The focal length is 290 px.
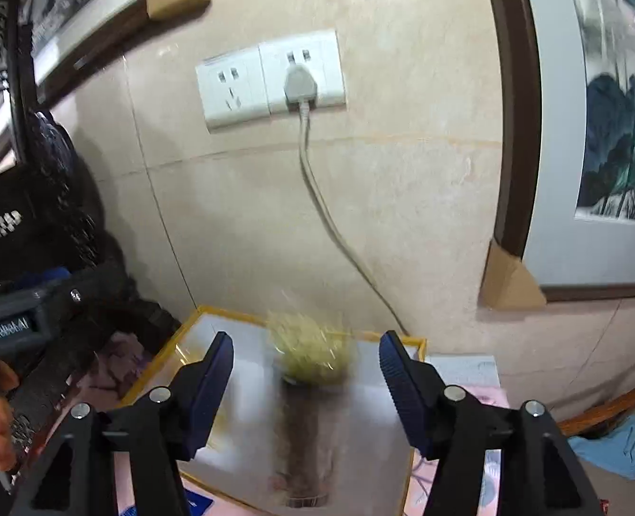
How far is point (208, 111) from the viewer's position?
30.7 cm

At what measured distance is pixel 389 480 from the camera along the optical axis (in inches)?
10.58

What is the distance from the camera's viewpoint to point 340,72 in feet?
0.844

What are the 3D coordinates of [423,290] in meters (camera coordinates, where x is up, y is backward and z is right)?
(-0.045, -0.383, 0.146)

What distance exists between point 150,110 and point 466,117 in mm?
400

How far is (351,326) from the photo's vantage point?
0.445 meters

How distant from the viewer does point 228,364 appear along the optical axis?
102mm

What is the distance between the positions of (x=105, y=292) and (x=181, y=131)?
0.929 feet

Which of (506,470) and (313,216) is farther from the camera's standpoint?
(313,216)

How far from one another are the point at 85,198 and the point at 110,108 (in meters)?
0.147

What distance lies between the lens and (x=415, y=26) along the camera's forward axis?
0.216 metres

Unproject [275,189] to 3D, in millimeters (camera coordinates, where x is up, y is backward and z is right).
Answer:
(85, -352, -52)

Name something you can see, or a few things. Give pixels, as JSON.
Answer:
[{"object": "yellow box", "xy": [294, 515]}, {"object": "framed painting", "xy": [620, 142]}]

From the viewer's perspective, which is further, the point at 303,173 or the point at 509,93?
the point at 303,173

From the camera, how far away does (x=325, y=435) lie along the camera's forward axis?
13.11 inches

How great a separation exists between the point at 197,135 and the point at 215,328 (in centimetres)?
28.9

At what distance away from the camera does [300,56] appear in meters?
0.255

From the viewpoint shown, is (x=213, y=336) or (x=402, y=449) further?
(x=213, y=336)
